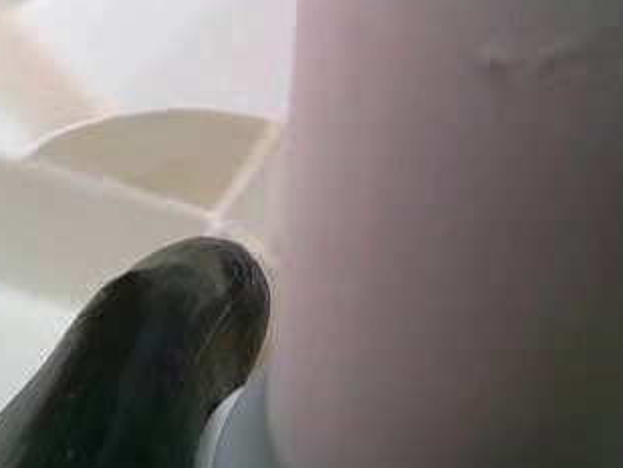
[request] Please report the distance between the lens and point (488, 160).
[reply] 4.9 cm
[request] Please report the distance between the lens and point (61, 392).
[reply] 6.4 cm
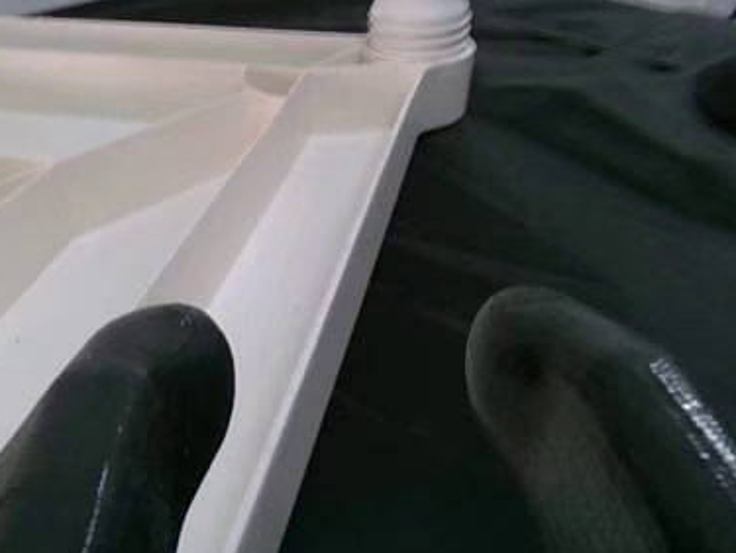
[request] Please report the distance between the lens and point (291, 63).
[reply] 36.5 cm
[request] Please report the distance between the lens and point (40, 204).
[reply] 28.1 cm
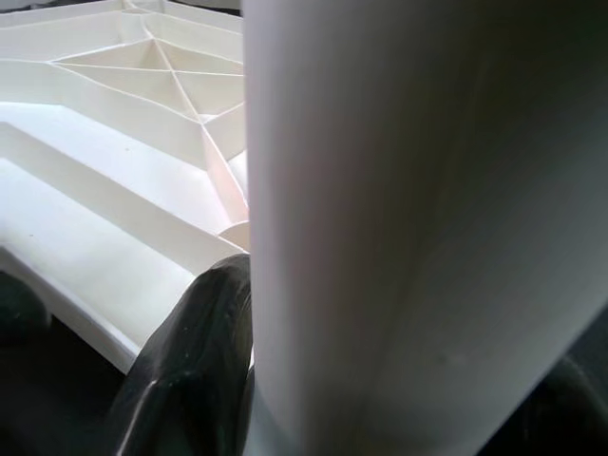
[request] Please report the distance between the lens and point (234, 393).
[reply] 6.1 cm
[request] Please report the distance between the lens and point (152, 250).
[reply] 16.0 cm
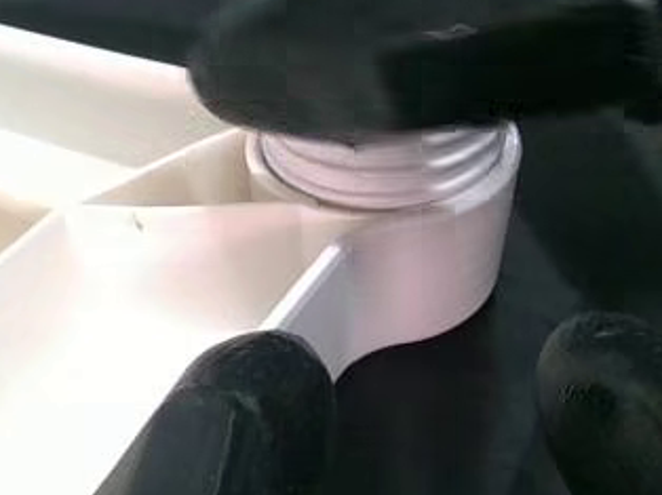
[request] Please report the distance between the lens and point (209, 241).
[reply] 15.8 cm
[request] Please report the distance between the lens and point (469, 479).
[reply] 15.2 cm
